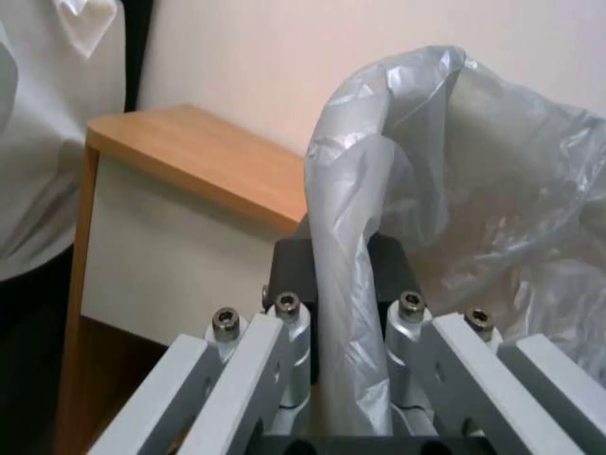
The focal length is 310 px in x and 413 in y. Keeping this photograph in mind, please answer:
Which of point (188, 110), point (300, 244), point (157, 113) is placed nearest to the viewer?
point (300, 244)

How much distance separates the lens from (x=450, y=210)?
0.480 feet

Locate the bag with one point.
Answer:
(348, 304)

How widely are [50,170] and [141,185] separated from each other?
0.132 meters

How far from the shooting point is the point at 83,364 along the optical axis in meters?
0.363

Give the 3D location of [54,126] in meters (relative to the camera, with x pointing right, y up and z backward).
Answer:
(-0.270, 0.082, -0.329)

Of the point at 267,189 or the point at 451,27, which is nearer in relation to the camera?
the point at 267,189

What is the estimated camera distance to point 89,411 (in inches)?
16.67

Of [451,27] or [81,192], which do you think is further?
[451,27]

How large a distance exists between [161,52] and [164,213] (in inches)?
14.56

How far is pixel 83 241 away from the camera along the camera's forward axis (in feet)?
1.017

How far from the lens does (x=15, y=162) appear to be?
0.291 meters

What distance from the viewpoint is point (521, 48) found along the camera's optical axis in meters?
0.599

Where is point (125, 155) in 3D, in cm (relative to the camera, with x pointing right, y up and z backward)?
(-16.1, 4.9, -27.6)

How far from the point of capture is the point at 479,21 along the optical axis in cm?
58.5

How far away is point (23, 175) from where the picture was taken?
30.4cm

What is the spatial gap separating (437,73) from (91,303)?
368mm

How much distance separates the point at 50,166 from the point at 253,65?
1.167 ft
